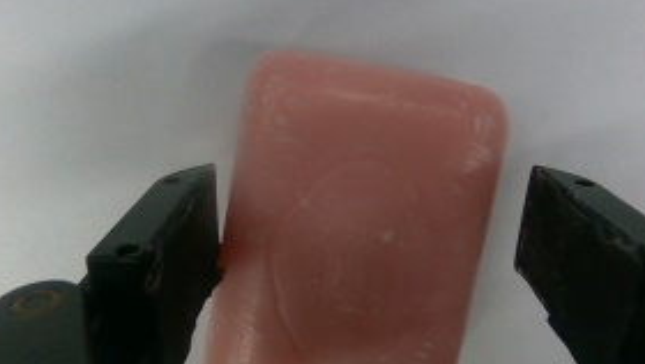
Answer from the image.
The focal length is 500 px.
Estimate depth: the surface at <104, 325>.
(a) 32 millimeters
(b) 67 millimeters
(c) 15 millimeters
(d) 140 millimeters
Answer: (b)
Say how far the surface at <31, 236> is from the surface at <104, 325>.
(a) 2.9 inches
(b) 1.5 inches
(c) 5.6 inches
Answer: (a)
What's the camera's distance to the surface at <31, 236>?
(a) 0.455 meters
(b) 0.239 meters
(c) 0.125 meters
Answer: (c)
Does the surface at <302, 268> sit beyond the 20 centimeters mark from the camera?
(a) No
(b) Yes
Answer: (a)
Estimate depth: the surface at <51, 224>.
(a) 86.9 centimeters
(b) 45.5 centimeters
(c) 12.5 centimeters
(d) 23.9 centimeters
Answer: (c)
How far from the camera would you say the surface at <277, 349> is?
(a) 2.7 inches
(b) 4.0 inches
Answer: (b)
